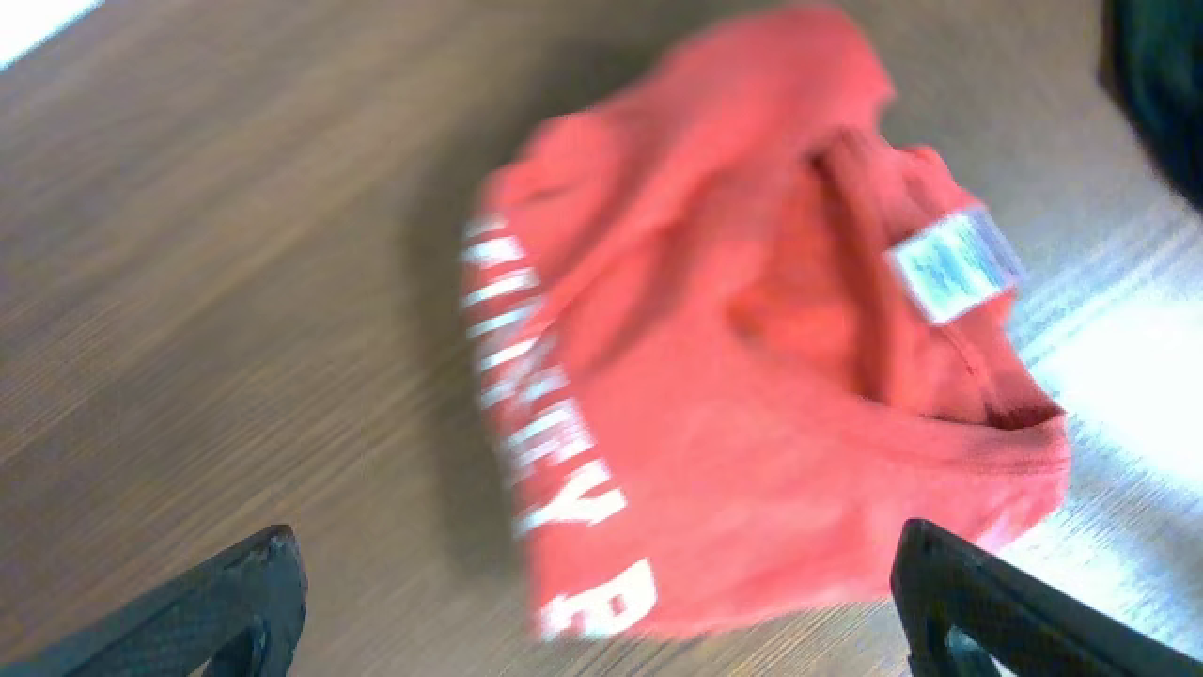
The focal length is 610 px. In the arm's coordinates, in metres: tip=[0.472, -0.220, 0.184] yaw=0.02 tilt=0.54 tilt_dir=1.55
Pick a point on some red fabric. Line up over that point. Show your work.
Red fabric: at (728, 378)
Where the gripper would land: (592, 461)
Offset right in the picture ≈ 0.051 m
Offset up in the picture ≈ 0.030 m
Picture right, in the arm's axes = (cos(yaw), sin(yaw)) = (cos(0.02), sin(0.02)) = (1.000, 0.020)
Picture up, in the arm's axes = (-sin(yaw), cos(yaw)) = (-0.020, 1.000)
Move = offset right · picture right + offset up · picture up = 0.051 · (1.000, 0.020) + 0.030 · (-0.020, 1.000) = (0.050, 0.031) m
Target = tip + move = (0.472, -0.220) + (0.050, 0.031) = (0.522, -0.189) m
Distance to move = √(0.050² + 0.031²) = 0.059 m
Lined up to begin with (within 0.02 m)? 0.059 ≥ 0.02, so no
